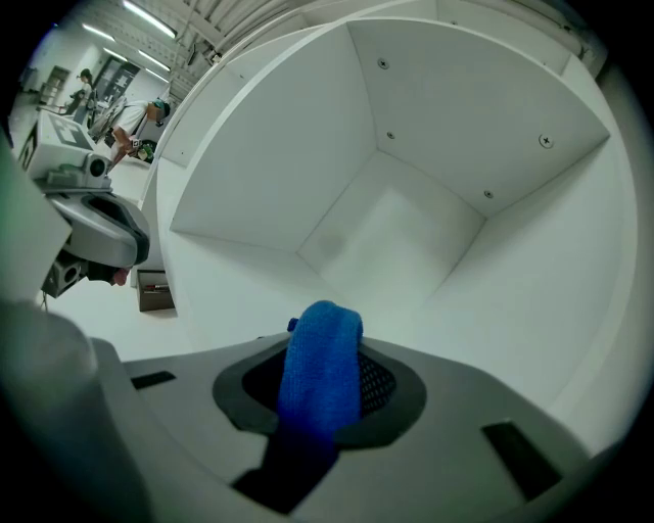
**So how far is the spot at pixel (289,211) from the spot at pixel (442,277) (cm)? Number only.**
27.9

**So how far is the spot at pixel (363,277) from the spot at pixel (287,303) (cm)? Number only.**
15.8

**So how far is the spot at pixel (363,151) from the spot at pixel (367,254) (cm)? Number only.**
19.9

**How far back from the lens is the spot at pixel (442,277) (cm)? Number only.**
22.8

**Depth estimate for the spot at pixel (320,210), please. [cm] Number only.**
29.5

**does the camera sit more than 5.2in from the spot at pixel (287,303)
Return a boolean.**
true

